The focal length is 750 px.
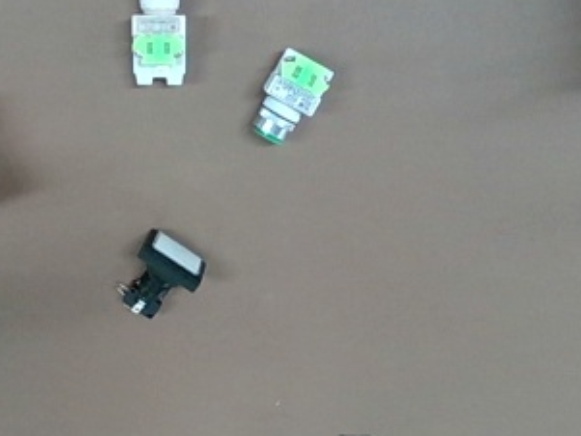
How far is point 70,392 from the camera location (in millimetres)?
598

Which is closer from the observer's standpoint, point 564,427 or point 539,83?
point 539,83

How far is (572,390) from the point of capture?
2.111ft

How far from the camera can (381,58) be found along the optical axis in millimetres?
552

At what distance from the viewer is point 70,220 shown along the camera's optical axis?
0.558 meters

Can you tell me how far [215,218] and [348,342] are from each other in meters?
0.146

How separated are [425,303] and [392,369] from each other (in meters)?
0.060

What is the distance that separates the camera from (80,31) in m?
0.521

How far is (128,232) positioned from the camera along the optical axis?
22.29 inches

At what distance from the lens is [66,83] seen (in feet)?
1.738

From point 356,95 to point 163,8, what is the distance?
15.5 cm

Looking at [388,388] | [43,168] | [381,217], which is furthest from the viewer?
[388,388]

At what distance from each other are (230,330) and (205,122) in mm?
167

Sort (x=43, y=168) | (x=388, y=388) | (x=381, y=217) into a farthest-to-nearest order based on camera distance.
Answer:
(x=388, y=388) > (x=381, y=217) > (x=43, y=168)

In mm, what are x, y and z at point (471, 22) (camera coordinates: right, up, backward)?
(127, 141, -552)

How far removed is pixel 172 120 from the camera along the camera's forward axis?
1.793 ft

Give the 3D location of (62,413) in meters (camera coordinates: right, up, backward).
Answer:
(-0.187, -0.161, -0.603)

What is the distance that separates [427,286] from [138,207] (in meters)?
0.231

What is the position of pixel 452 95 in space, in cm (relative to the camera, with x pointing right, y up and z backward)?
(11.6, 9.0, -56.5)

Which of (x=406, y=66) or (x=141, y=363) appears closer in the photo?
(x=406, y=66)

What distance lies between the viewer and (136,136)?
547 mm

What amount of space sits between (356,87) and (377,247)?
124 millimetres
